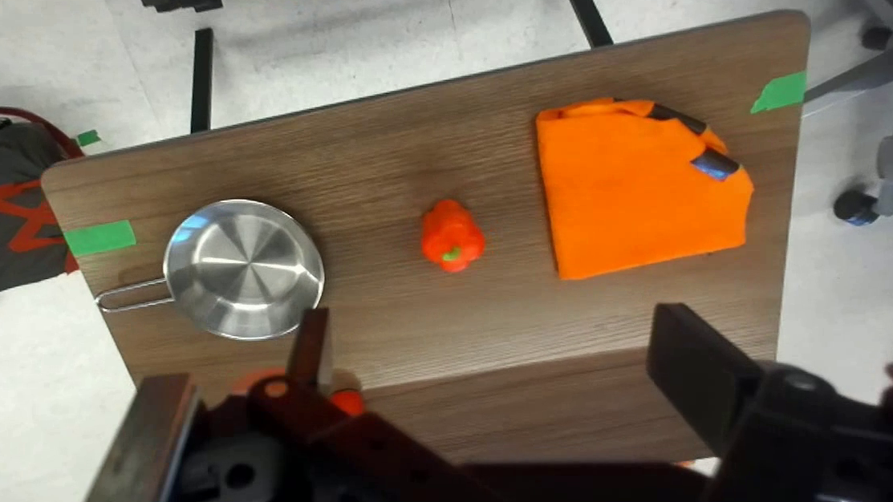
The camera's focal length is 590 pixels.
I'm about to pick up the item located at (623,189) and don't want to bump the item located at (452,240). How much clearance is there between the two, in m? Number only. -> 0.065
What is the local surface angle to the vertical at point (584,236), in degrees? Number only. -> 88
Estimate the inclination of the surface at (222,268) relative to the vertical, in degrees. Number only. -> 79
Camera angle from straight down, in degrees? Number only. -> 26
